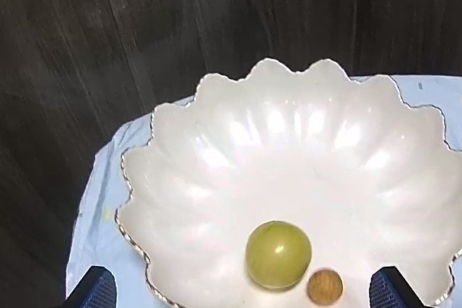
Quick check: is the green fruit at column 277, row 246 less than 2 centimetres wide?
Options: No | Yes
No
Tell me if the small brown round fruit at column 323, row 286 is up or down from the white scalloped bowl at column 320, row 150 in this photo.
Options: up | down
down
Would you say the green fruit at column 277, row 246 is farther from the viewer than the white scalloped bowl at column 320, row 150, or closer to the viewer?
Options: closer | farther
closer
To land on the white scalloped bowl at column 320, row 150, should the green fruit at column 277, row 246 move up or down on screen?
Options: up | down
up
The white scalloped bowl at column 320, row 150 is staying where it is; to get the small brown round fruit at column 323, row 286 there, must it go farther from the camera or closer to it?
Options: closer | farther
farther
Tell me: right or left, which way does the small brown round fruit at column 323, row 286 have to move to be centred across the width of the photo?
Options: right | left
left
